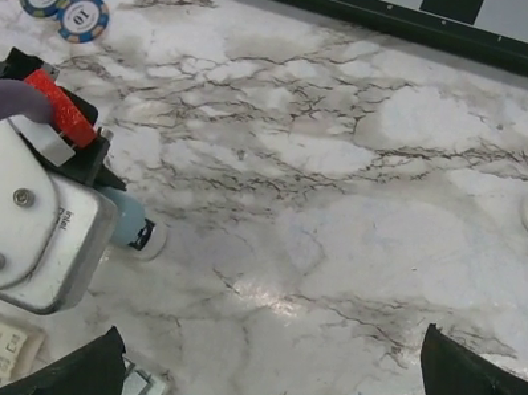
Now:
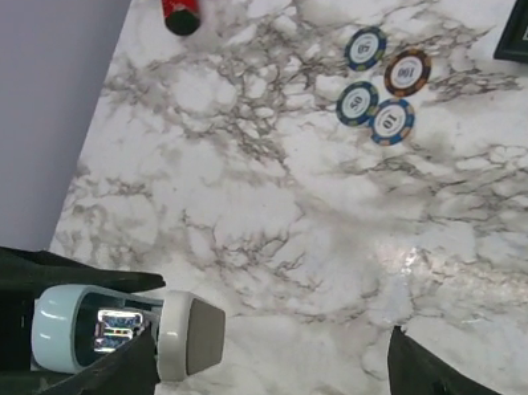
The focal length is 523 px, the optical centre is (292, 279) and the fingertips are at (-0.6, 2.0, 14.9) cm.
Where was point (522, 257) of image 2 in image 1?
[204, 165]
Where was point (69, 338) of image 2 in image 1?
out of view
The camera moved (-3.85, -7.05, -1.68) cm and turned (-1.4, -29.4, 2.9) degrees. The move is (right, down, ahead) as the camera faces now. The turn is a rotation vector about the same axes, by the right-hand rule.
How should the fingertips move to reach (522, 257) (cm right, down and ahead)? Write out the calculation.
Same point in image 1: (204, 165)
Lens distortion: small
Corrected for the turn = (204, 165) rotated by (1.4, 29.4, -2.9) degrees = (474, 143)
Shift in y = 143 - 257 = -114 px
Pixels from centre = 143 - 279 = -136 px
Depth = (focal length * move down - pixels from centre * move ahead) / shift = (523 * (-7.05) - (-136) * (-1.68)) / (-114) = (-3687.15 - 228.48) / (-114) = -3915.63 / (-114) = 34.3 cm
Right of the camera = (x - centre x) * depth / focal length = (522 - 292) * 34.3 / 523 = 15.1 cm
Down from the camera = (y - centre y) * depth / focal length = (257 - 279) * 34.3 / 523 = -1.4 cm
Offset = (right, down, depth) - fingertips = (15.1, -1.4, 34.3) - (-0.6, 2.0, 14.9) = (15.7, -3.4, 19.4) cm
Would closing now pinch that exact spot? no
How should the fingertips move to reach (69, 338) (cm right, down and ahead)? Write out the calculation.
Same point in image 1: out of view, so can't triangulate
Depth ~ 15.5 cm
Right of the camera = (x - centre x) * depth / focal length = (69 - 292) * 15.5 / 523 = -6.6 cm
Down from the camera = (y - centre y) * depth / focal length = (338 - 279) * 15.5 / 523 = 1.7 cm
Offset = (right, down, depth) - fingertips = (-6.6, 1.7, 15.5) - (-0.6, 2.0, 14.9) = (-6.0, -0.3, 0.6) cm
Would closing now pinch that exact spot? no
